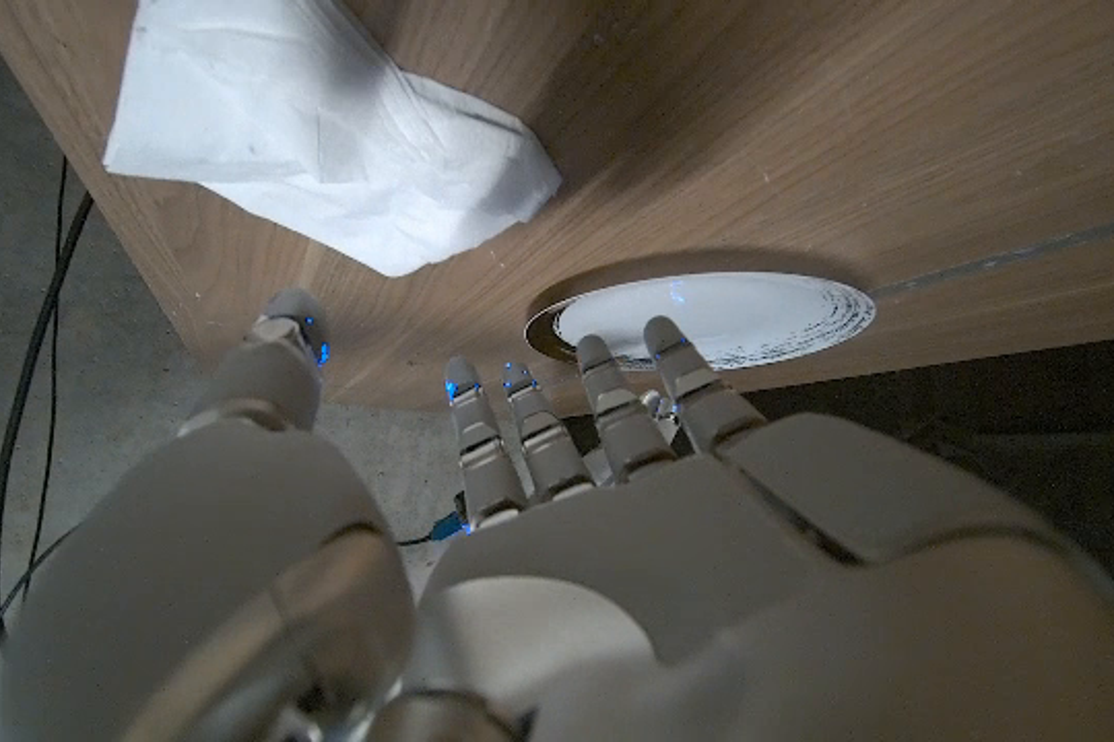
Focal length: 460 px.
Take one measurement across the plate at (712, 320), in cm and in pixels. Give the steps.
True size ≈ 25.7 cm
Edge pixels: (529, 321), (871, 321)
Apparent size = 871 − 529 = 342 px
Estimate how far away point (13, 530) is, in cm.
78.7
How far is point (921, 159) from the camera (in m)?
0.195
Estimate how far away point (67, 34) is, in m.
0.157
